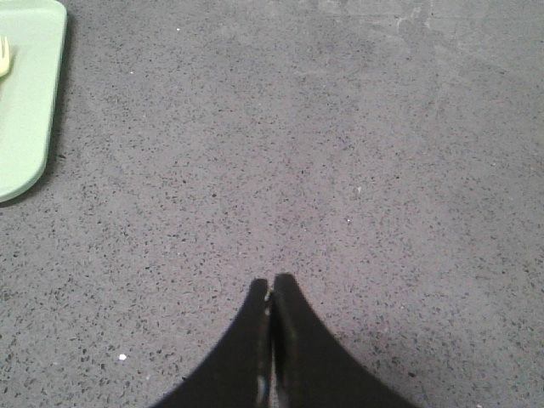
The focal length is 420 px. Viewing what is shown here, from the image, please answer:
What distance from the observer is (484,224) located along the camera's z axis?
316 mm

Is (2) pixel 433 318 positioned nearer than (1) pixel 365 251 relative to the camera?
Yes

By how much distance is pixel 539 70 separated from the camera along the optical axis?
1.451ft

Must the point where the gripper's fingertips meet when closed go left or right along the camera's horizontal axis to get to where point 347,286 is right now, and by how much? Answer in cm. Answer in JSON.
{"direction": "right", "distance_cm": 4.9}

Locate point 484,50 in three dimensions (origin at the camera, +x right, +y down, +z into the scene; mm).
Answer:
(233, -156, 458)

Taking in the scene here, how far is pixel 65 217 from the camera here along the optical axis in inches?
11.76

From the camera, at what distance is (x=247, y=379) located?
0.07 metres

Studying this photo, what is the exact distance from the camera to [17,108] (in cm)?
35.7

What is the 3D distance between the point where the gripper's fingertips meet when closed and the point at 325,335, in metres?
0.04

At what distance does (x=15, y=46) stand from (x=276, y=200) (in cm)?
30.5

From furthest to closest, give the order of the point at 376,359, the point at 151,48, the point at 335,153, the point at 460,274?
the point at 151,48
the point at 335,153
the point at 460,274
the point at 376,359

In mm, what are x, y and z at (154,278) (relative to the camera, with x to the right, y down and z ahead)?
(-75, 55, 274)

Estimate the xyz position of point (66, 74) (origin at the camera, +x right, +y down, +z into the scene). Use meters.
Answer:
(-0.188, -0.111, 0.392)

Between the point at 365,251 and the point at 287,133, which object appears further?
the point at 287,133

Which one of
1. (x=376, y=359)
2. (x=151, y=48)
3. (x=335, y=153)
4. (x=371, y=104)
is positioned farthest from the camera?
(x=151, y=48)

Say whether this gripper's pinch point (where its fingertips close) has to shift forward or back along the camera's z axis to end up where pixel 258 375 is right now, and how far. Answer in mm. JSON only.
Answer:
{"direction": "back", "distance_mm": 47}

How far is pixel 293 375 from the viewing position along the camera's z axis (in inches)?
2.73

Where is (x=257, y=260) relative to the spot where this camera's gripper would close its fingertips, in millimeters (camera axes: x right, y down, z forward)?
(-11, 14, 170)

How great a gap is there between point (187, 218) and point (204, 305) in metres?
0.07

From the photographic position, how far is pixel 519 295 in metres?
0.28

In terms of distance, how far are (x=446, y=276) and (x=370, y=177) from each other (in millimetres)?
95

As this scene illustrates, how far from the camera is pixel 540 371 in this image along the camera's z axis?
25.3cm

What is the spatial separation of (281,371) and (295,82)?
349mm

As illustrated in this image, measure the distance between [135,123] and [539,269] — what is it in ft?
1.08

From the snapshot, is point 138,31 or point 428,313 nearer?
point 428,313

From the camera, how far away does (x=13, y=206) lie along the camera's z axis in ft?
0.99

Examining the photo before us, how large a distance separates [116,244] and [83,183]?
6.3 cm
